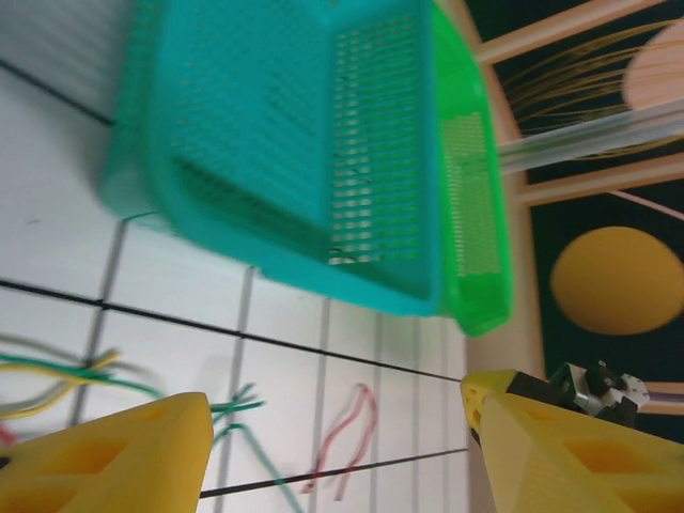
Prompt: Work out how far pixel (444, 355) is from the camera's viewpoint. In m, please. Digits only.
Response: 0.620

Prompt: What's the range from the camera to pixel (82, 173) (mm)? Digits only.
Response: 221

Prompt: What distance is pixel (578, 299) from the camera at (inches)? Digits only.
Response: 27.0

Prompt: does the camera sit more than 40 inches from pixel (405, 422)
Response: No

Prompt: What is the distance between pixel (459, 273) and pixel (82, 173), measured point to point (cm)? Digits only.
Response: 52.7

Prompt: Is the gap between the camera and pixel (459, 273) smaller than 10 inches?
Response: No

